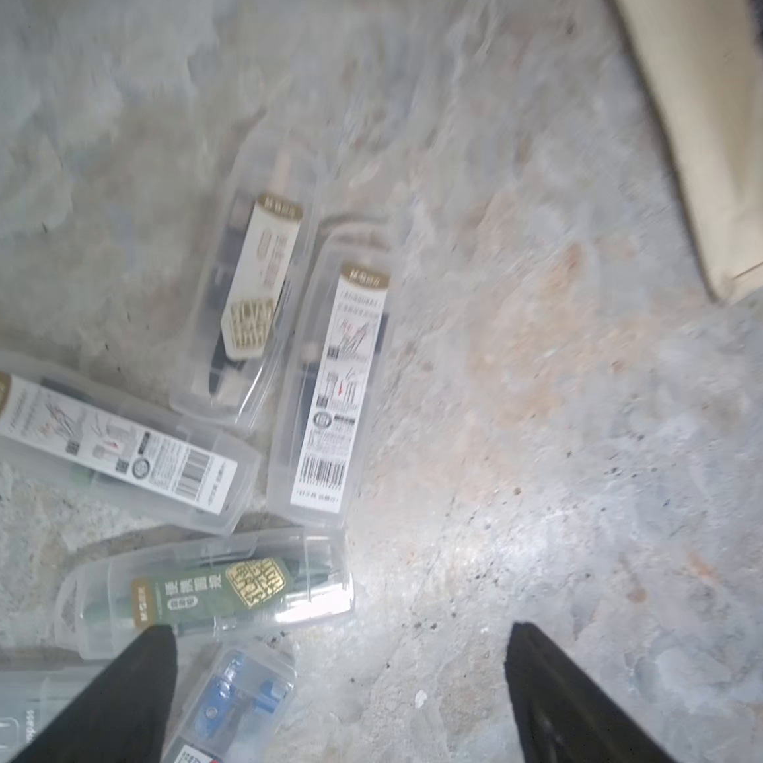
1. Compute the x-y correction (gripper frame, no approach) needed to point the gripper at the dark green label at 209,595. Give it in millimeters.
65 left / 91 down
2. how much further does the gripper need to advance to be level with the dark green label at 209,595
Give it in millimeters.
85
